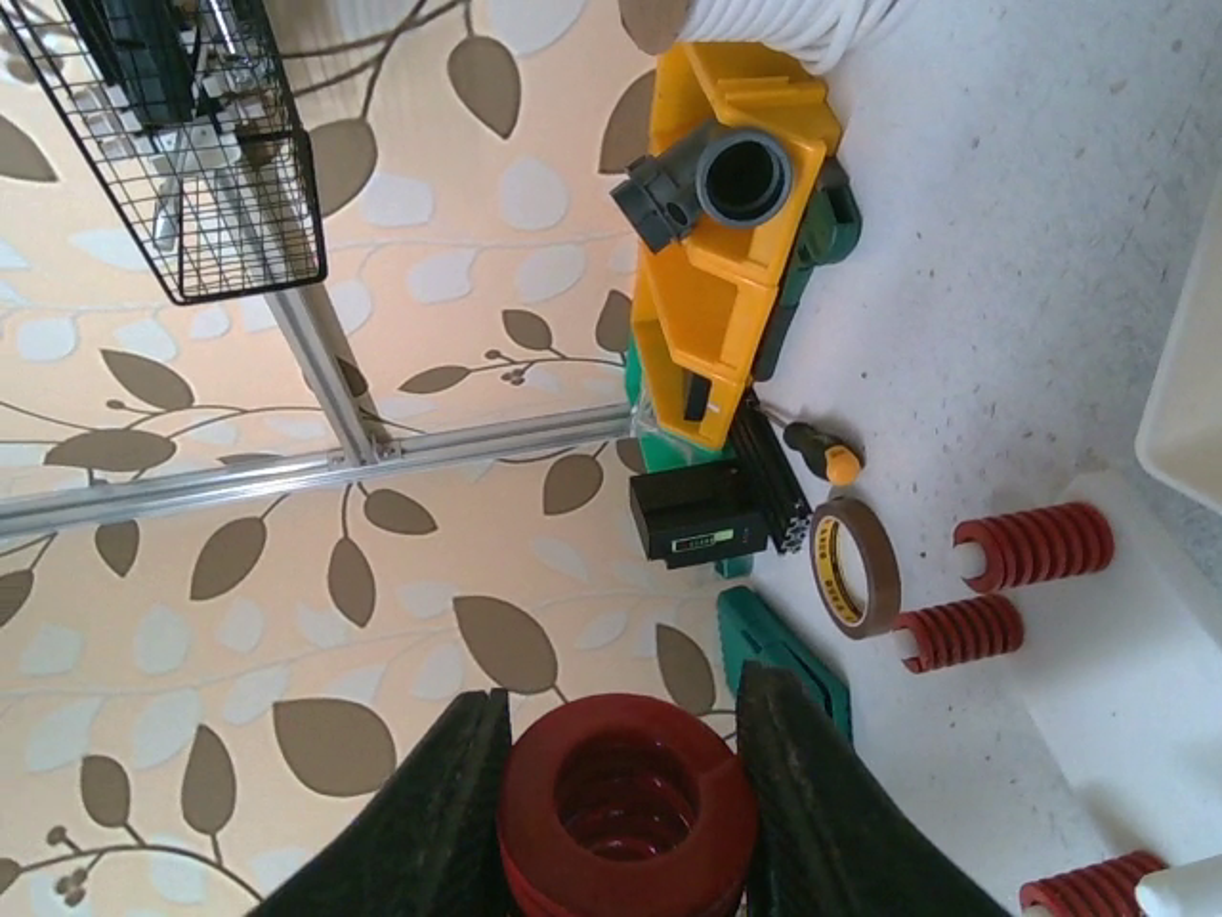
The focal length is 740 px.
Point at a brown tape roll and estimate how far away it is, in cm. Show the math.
Position in the image: (842, 514)
Edge pixels: (835, 498), (874, 634)
Apparent span = sqrt((874 - 835)^2 + (634 - 498)^2) = 141 px
Actual span ≈ 9.6 cm
Depth = focal length * actual span / apparent span = 740 * 9.6 / 141 = 50.4 cm
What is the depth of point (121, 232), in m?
0.593
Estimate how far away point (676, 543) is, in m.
0.700
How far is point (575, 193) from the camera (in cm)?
65.5
